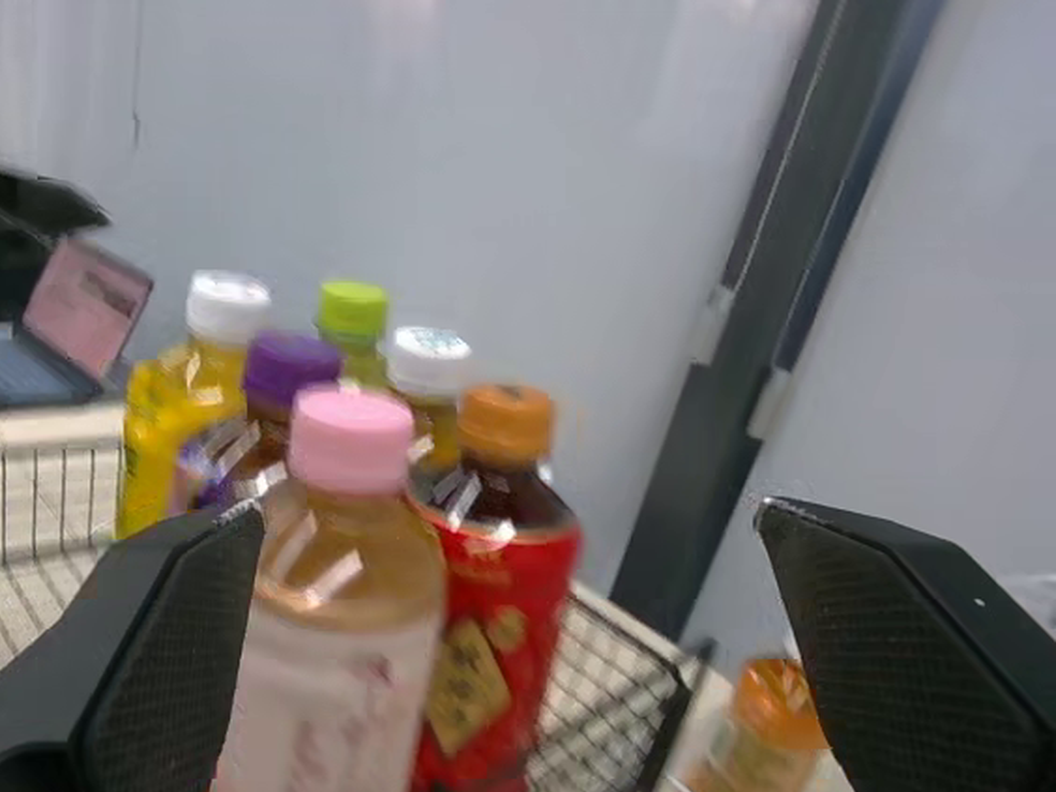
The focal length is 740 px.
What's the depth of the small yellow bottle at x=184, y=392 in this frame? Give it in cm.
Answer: The camera is 34.5 cm from the small yellow bottle at x=184, y=392.
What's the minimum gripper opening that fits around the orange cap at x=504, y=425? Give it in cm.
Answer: Probably around 2.9 cm.
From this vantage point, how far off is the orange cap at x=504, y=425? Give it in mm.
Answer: It's about 221 mm away.
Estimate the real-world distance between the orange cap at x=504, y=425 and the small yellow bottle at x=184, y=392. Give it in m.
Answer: About 0.191 m apart.
